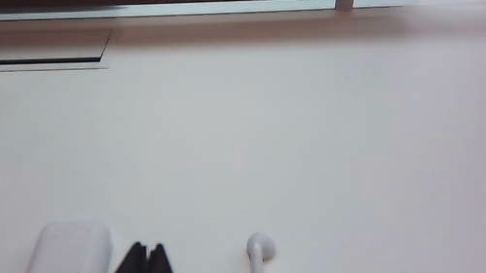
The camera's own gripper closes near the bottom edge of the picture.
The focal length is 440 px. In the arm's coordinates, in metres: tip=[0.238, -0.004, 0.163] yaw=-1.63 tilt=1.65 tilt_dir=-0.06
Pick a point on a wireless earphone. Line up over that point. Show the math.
Wireless earphone: pixel (259, 262)
Going straight down, the gripper lands: below the picture
Offset right in the picture ≈ 0.043 m
Offset up in the picture ≈ 0.120 m
Picture right, in the arm's axes = (cos(yaw), sin(yaw)) = (cos(-1.63), sin(-1.63)) = (-0.059, -0.998)
Picture up, in the arm's axes = (-sin(yaw), cos(yaw)) = (0.998, -0.059)
Move = offset right × picture right + offset up × picture up = 0.043 × (-0.059, -0.998) + 0.120 × (0.998, -0.059) = (0.117, -0.050) m
Target = tip + move = (0.238, -0.004) + (0.117, -0.050) = (0.355, -0.054) m
Length of the move = √(0.117² + (-0.050)²) = 0.127 m
Lined up to begin with (within 0.02 m)? 0.127 ≥ 0.02, so no
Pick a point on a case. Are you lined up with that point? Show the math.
Case: pixel (68, 264)
Going straight down, the gripper lands: below the picture
Offset right in the picture ≈ -0.064 m
Offset up in the picture ≈ 0.105 m
Picture right, in the arm's axes = (cos(yaw), sin(yaw)) = (cos(-1.63), sin(-1.63)) = (-0.059, -0.998)
Picture up, in the arm's axes = (-sin(yaw), cos(yaw)) = (0.998, -0.059)
Move = offset right × picture right + offset up × picture up = -0.064 × (-0.059, -0.998) + 0.105 × (0.998, -0.059) = (0.109, 0.058) m
Target = tip + move = (0.238, -0.004) + (0.109, 0.058) = (0.347, 0.054) m
Length of the move = √(0.109² + 0.058²) = 0.123 m
Lined up (within 0.02 m)? 0.123 ≥ 0.02, so no
